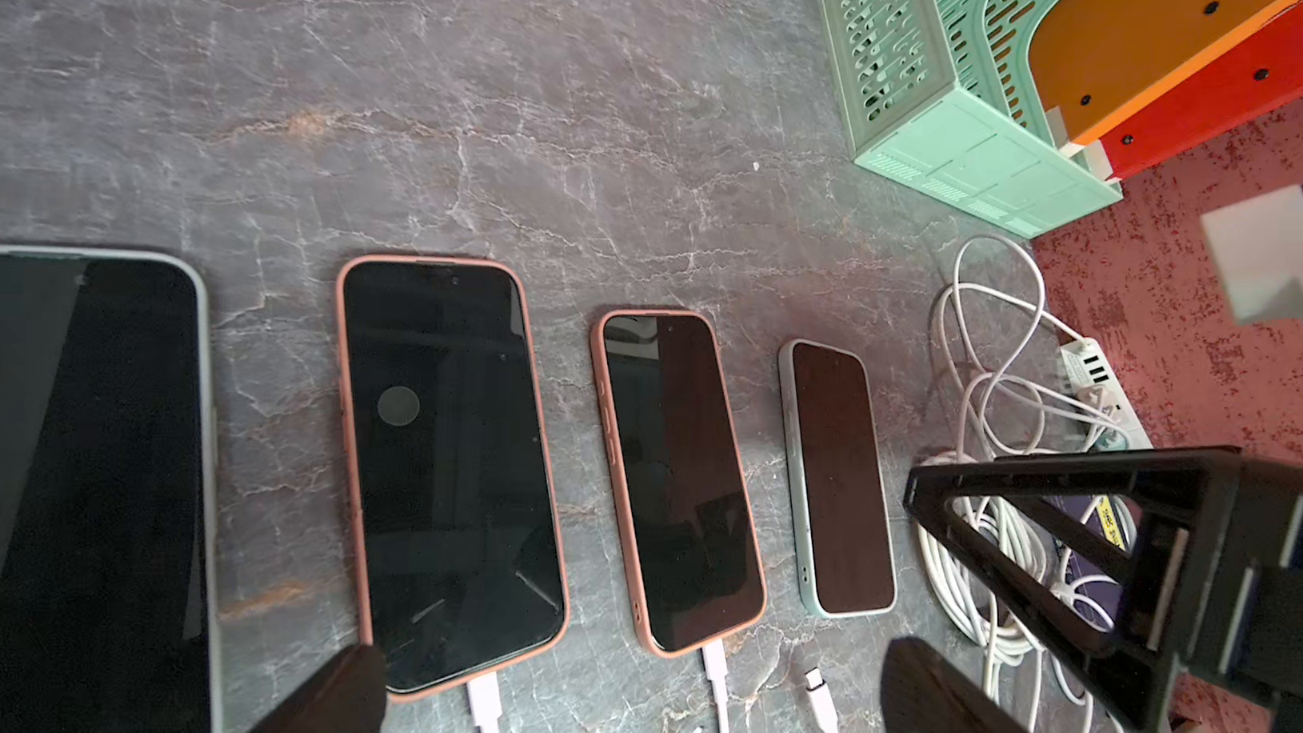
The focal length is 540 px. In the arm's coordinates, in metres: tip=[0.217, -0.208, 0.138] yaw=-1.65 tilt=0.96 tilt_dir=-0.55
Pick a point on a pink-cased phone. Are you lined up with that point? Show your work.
Pink-cased phone: at (417, 259)
Where the gripper would land if lowered vertically: (444, 617)
Gap right in the image: about -0.027 m
Gap up in the image: about 0.126 m
Image right, in the arm's axes = (cos(yaw), sin(yaw)) = (cos(-1.65), sin(-1.65)) = (-0.079, -0.997)
Image up, in the arm's axes = (-sin(yaw), cos(yaw)) = (0.997, -0.079)
Move = gap right * image right + gap up * image up = -0.027 * (-0.079, -0.997) + 0.126 * (0.997, -0.079) = (0.128, 0.017) m
Target = tip + move = (0.217, -0.208) + (0.128, 0.017) = (0.345, -0.191) m
Distance to move = sqrt(0.128^2 + 0.017^2) = 0.129 m
Lined up (within 0.02 m)? 0.129 >= 0.02, so no
